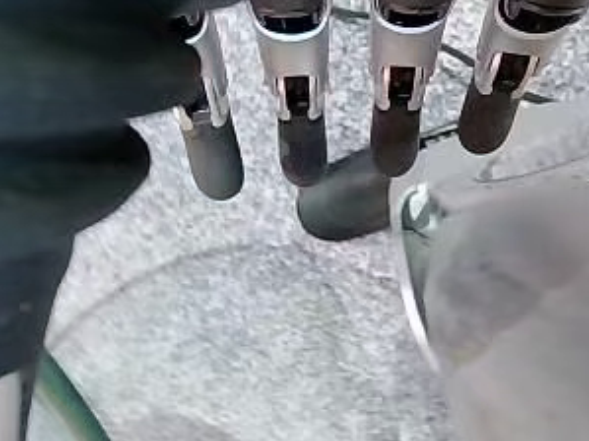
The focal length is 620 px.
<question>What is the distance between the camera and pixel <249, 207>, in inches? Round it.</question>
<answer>23 inches</answer>
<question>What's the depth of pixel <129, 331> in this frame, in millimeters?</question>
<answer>643 millimeters</answer>
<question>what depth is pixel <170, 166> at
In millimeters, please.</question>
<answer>605 millimeters</answer>
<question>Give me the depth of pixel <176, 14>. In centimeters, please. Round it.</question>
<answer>6 centimeters</answer>
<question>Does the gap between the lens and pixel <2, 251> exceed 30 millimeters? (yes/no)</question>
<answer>yes</answer>
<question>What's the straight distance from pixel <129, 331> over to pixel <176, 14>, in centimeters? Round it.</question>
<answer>62 centimeters</answer>
